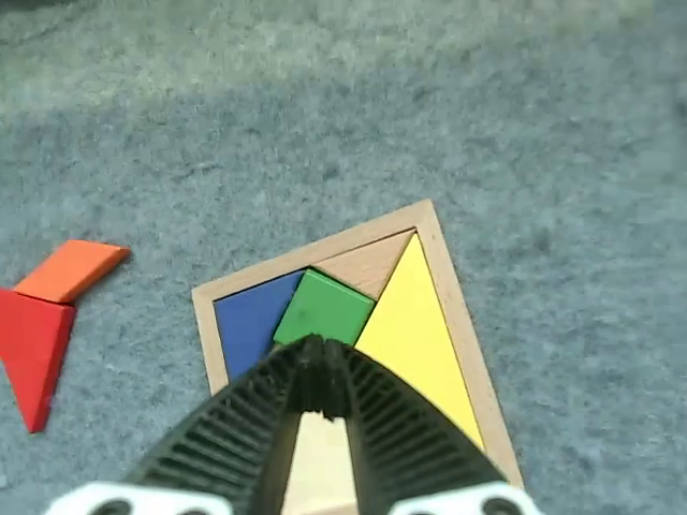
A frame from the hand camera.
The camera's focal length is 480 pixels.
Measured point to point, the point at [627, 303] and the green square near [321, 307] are 12 cm apart.
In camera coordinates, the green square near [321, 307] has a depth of 21 cm.
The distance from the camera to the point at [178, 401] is 23 cm.
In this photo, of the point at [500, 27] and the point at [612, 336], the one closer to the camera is the point at [612, 336].
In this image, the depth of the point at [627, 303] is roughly 18 cm.
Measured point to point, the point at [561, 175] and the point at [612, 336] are 7 cm apart.
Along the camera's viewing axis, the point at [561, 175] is 20 cm out.
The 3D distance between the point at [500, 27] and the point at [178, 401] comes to 23 cm.
